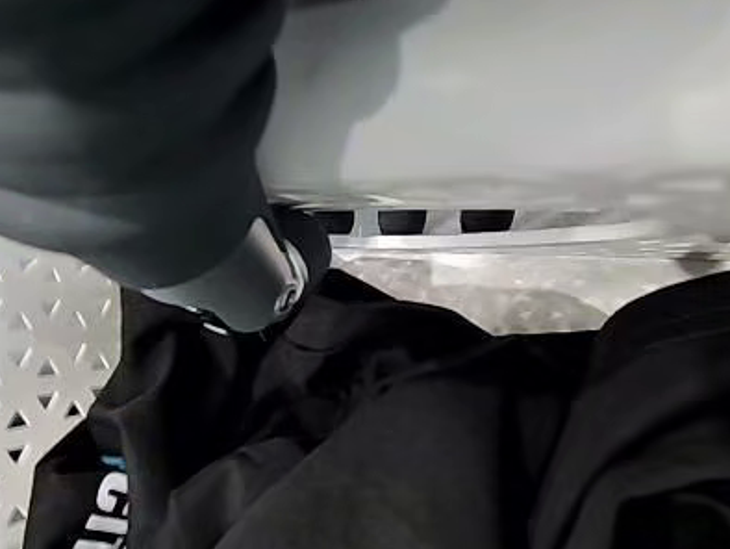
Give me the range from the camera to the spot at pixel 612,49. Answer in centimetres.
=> Roughly 5.3 centimeters.
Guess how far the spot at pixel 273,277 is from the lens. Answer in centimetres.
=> Roughly 8.4 centimeters.
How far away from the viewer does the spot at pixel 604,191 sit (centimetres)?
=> Roughly 6.1 centimeters.
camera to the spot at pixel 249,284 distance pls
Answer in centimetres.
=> Roughly 8.1 centimeters.
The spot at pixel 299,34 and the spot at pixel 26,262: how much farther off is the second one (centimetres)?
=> Roughly 13.2 centimeters.
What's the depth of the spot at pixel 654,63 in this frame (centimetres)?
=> Roughly 5.1 centimeters.
